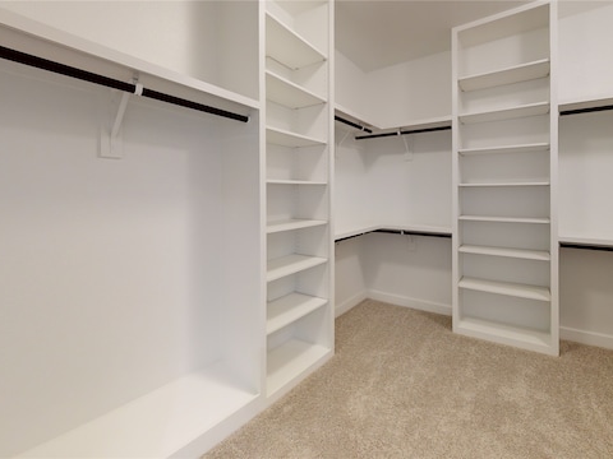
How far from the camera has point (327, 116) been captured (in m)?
2.05

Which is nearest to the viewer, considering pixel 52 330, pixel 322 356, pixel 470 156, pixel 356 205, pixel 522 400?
pixel 52 330

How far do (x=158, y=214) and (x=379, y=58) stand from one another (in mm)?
2513

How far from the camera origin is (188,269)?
1.74 m

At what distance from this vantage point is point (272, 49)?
197cm

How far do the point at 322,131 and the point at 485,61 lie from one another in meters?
1.68

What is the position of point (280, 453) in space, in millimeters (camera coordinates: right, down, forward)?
(-104, 958, 1346)

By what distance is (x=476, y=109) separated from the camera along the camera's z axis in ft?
8.33

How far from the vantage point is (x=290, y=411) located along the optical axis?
1.61 metres

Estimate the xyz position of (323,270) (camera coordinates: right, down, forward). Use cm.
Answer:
(13, 28, 212)

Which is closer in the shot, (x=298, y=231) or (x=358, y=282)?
(x=298, y=231)

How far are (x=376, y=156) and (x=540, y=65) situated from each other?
4.97ft

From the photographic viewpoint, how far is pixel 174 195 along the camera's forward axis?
1.68 m

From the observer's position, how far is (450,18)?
2300 millimetres

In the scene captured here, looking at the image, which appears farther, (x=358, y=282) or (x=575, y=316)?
(x=358, y=282)

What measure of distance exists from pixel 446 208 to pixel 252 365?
2164 mm

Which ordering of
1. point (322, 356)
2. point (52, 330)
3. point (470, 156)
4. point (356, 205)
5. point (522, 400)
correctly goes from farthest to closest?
point (356, 205) → point (470, 156) → point (322, 356) → point (522, 400) → point (52, 330)

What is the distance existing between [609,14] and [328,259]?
2.64m

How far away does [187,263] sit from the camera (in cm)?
174

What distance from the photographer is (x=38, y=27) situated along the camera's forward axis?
935 mm

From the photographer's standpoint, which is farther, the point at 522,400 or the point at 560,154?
the point at 560,154

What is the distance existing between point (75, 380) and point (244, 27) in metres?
1.79

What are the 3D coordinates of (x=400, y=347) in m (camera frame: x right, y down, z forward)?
(0.70, 0.87, 2.24)
